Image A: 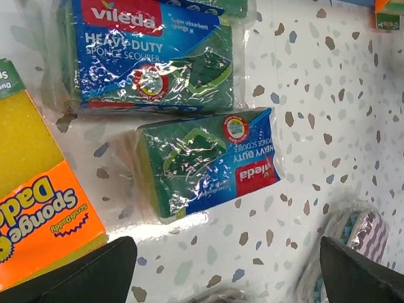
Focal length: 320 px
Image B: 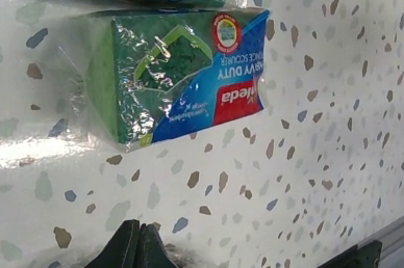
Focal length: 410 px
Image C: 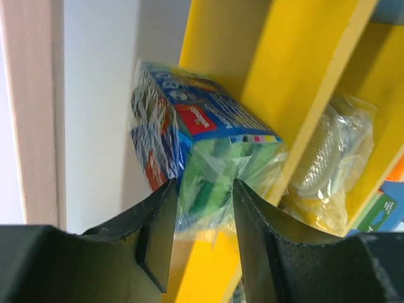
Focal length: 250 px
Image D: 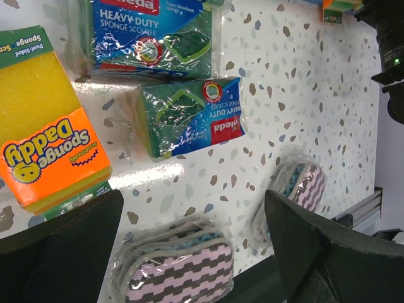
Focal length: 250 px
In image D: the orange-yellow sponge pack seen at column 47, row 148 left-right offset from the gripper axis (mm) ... 108 left
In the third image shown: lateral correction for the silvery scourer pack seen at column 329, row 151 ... right
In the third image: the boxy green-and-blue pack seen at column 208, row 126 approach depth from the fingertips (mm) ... 21
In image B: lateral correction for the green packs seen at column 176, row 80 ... right
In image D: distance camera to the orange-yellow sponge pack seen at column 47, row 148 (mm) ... 180
